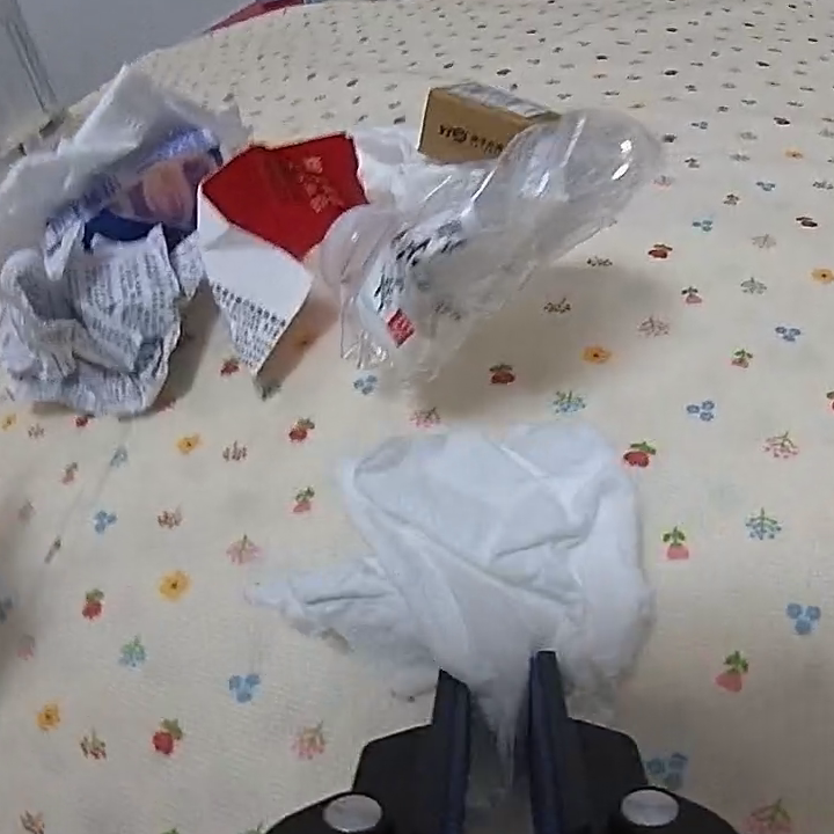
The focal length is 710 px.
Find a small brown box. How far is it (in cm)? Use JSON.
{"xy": [476, 119], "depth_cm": 22.5}
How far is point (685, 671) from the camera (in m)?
0.132
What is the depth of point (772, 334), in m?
0.185
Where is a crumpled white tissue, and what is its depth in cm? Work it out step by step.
Position in the image: (500, 533)
Endpoints: (344, 465), (641, 650)
Apparent span = sqrt((641 - 344)**2 + (650 - 465)**2) = 350 px
Real span ~ 7.4 cm
Depth = focal length * real span / apparent span = 710 * 7.4 / 350 = 15.0 cm
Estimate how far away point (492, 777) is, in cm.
12.0
